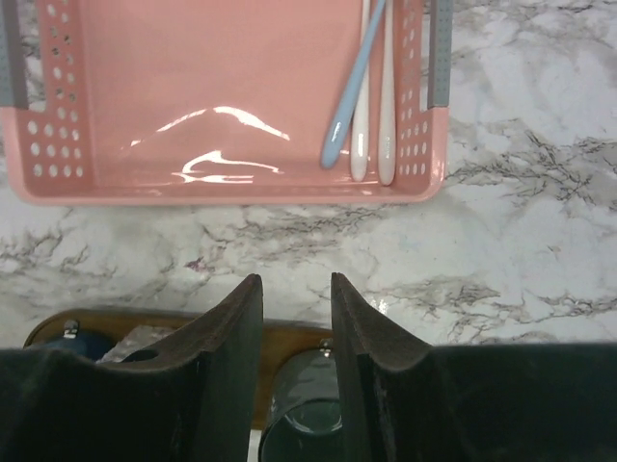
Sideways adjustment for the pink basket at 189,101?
9.8 cm to the left
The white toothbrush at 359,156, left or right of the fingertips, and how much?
4.8 cm to the right
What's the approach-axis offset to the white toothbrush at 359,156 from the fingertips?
18.2 cm
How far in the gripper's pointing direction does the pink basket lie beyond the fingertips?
21.5 cm
